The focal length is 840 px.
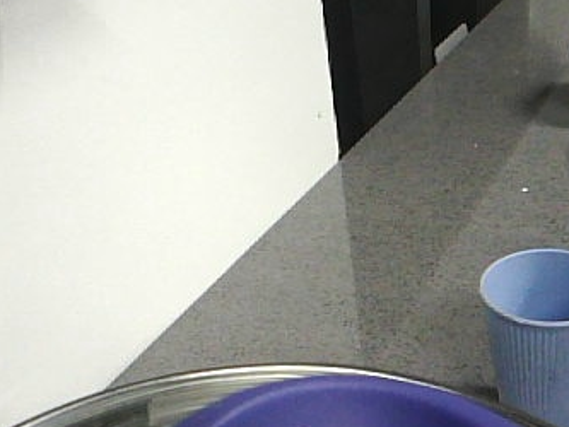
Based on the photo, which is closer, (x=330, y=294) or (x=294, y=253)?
(x=330, y=294)

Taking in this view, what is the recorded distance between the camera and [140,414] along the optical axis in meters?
0.246

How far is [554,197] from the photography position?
771mm

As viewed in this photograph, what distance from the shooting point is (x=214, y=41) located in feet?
2.271

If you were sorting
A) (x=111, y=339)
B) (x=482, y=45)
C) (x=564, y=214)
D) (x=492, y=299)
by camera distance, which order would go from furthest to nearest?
(x=482, y=45)
(x=564, y=214)
(x=111, y=339)
(x=492, y=299)

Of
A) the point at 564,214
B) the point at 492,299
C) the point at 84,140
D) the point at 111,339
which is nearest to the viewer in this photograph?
the point at 492,299

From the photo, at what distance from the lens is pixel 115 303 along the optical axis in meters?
0.629

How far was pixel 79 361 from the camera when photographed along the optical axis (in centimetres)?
60.4

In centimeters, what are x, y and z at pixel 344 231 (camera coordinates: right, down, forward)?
(5.5, 1.7, 77.5)

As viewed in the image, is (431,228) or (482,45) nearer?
(431,228)

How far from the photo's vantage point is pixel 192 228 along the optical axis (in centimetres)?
69.8

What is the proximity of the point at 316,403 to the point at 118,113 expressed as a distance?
52.5 centimetres

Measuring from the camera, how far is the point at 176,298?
0.692 meters

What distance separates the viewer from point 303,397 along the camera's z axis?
10.5 cm

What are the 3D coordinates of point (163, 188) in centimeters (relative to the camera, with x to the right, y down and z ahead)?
(-9.2, -1.9, 65.9)

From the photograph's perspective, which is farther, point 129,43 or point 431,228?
point 431,228

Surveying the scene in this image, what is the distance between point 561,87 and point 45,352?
692mm

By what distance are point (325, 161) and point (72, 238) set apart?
0.362m

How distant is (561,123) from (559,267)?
0.442m

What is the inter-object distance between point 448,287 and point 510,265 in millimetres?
163

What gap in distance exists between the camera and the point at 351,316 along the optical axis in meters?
0.658

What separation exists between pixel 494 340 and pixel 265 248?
31.8cm

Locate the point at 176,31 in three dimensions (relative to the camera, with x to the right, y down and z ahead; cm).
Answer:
(-8.0, -13.7, 65.1)
